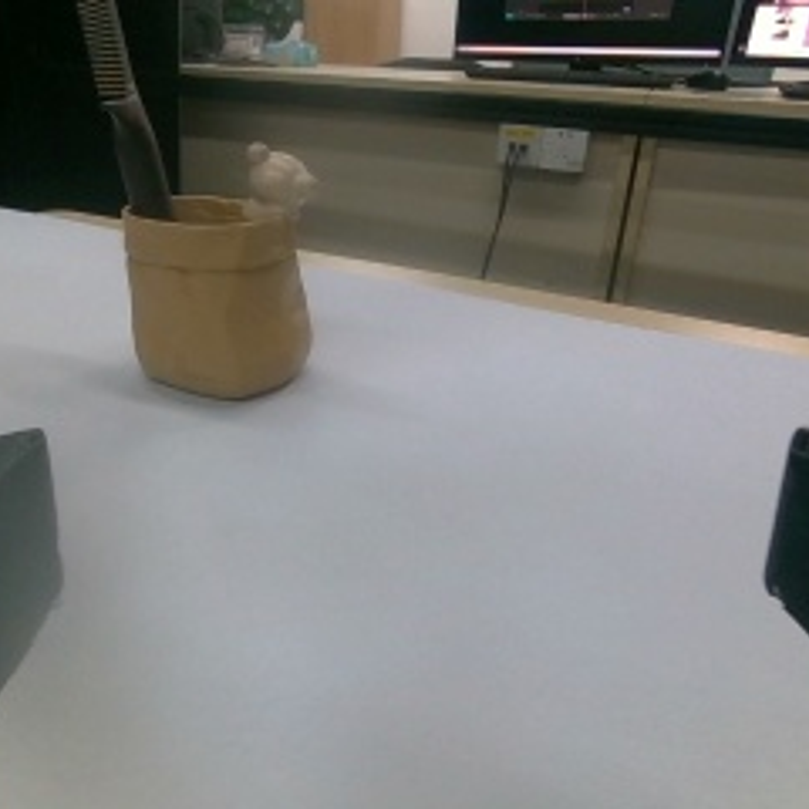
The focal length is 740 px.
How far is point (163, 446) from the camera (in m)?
0.293
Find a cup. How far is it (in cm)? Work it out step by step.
Location: (214, 278)
Endpoints: (134, 305), (301, 289)
Size in the image = sqrt((301 - 134)^2 + (305 - 289)^2) = 168 px
True size ≈ 7.5 cm
Distance from the camera = focal length * true size / size in the image = 740 * 7.5 / 168 = 33.0 cm
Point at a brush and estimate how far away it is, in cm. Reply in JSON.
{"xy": [136, 146], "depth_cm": 30.9}
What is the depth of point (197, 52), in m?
2.089
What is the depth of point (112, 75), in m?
0.291
